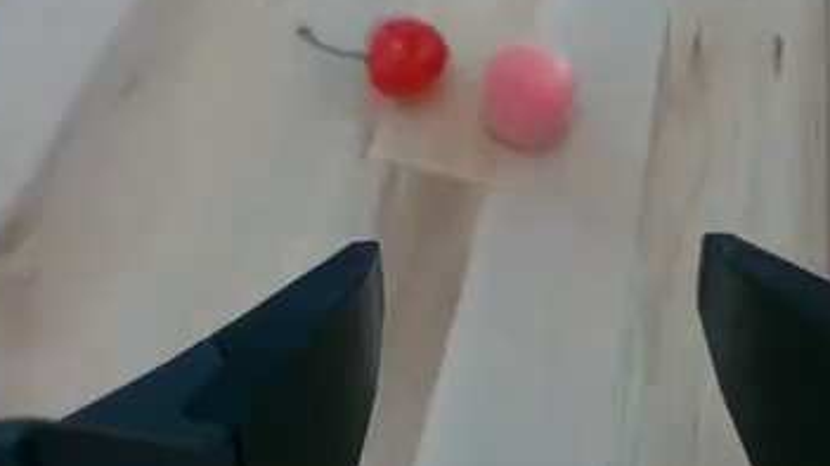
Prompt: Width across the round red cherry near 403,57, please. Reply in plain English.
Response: Just about 0.024 meters.

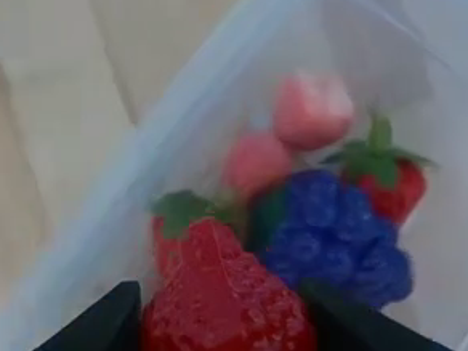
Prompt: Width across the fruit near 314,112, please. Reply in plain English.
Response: Just about 0.030 meters.

